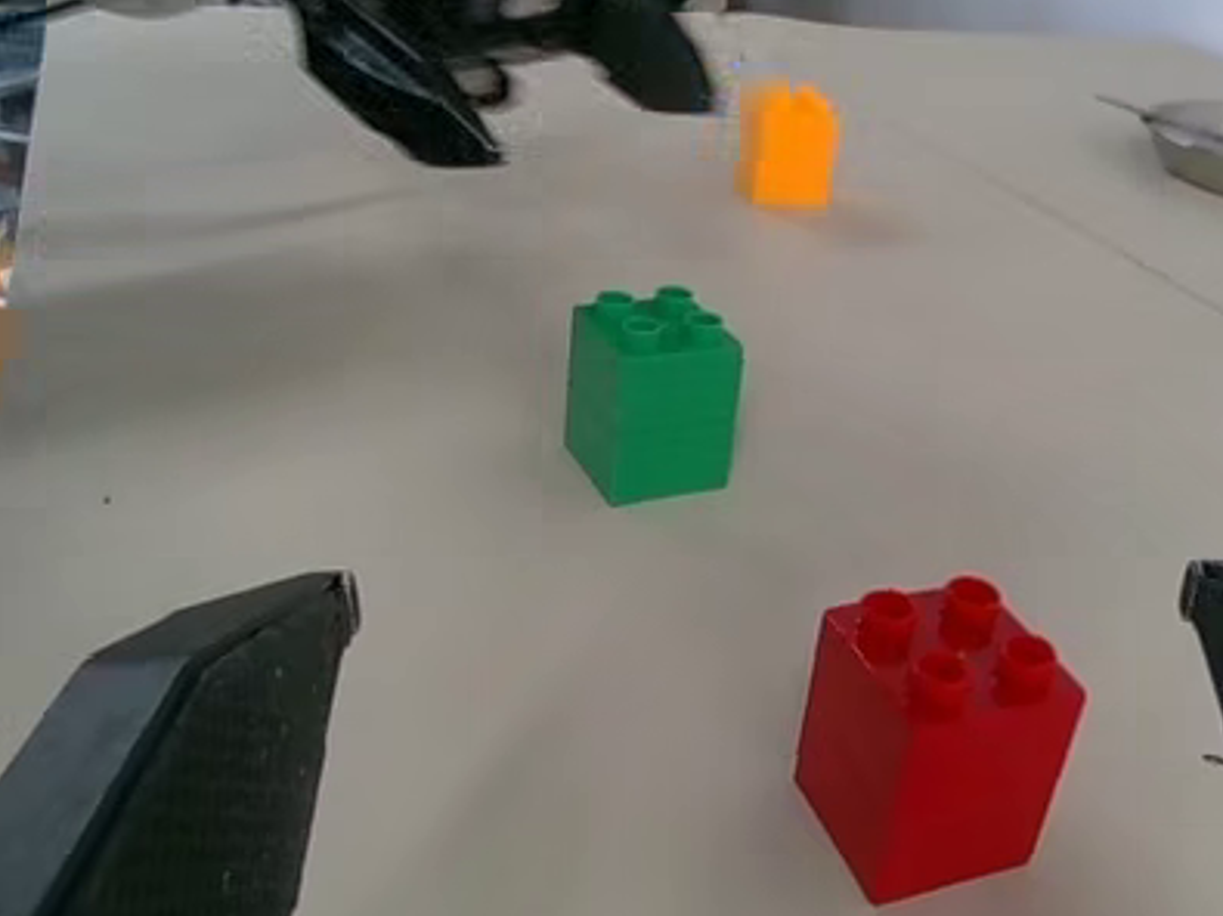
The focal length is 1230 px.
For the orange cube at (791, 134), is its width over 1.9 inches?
Nope

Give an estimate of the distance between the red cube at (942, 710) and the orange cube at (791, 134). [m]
The distance is about 0.345 metres.

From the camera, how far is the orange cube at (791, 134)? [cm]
It's roughly 47.5 centimetres from the lens.

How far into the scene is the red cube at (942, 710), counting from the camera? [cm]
The red cube at (942, 710) sits about 17.7 centimetres away.

